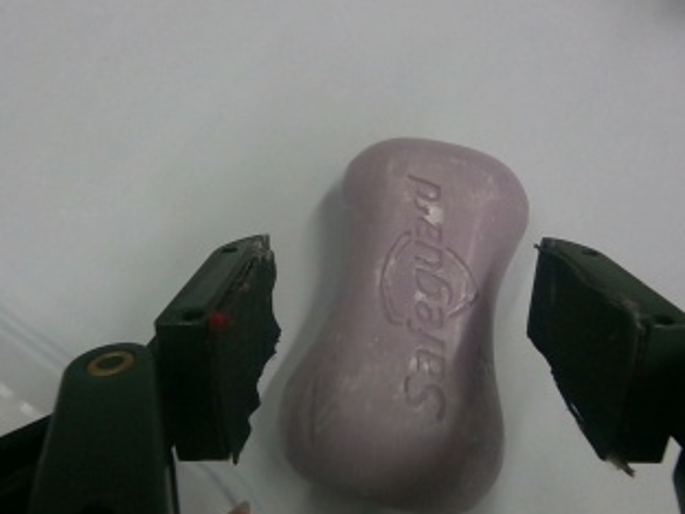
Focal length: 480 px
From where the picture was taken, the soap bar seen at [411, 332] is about 101 mm away.
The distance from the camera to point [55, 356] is 133 mm.
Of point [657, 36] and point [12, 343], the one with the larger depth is point [657, 36].
